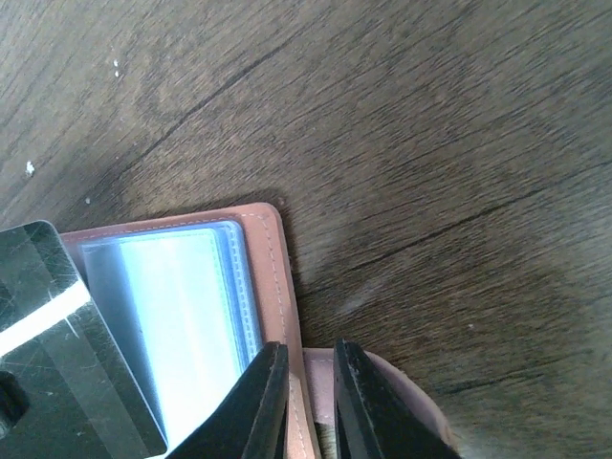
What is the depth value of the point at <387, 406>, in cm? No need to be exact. 6
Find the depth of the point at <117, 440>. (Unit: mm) 119
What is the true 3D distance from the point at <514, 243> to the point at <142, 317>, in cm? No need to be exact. 11
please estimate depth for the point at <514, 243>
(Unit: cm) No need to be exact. 8
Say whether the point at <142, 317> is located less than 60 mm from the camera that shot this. No.
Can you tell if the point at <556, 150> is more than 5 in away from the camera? No.
